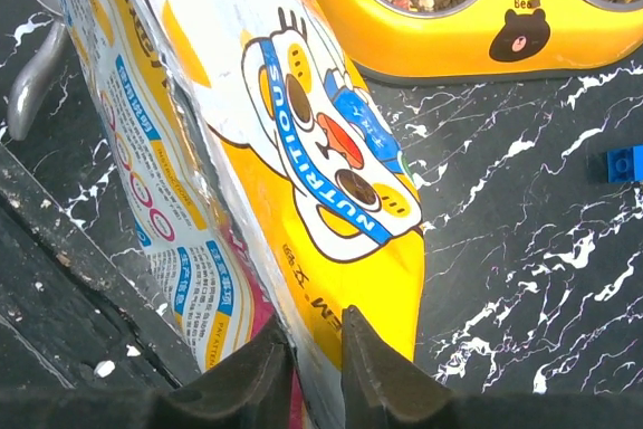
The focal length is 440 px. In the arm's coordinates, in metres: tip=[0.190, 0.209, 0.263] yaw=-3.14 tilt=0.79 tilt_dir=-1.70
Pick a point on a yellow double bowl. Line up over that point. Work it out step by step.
Yellow double bowl: at (535, 30)
Spot straight below the gripper: (318, 316)
Error right in the image ≈ 0.208 m
Error up in the image ≈ 0.194 m
Image right, in the arm's axes = (cos(yaw), sin(yaw)) = (cos(-3.14), sin(-3.14)) = (-1.000, -0.002)
Image up, in the arm's axes = (-sin(yaw), cos(yaw)) = (0.002, -1.000)
Move = error right · image right + error up · image up = 0.208 · (-1.000, -0.002) + 0.194 · (0.002, -1.000) = (-0.208, -0.194) m
Target = tip + move = (0.190, 0.209) + (-0.208, -0.194) = (-0.018, 0.015) m
Length of the move = √((-0.208)² + (-0.194)²) = 0.284 m
Lined up before the move (within 0.02 m)? 0.284 ≥ 0.02, so no
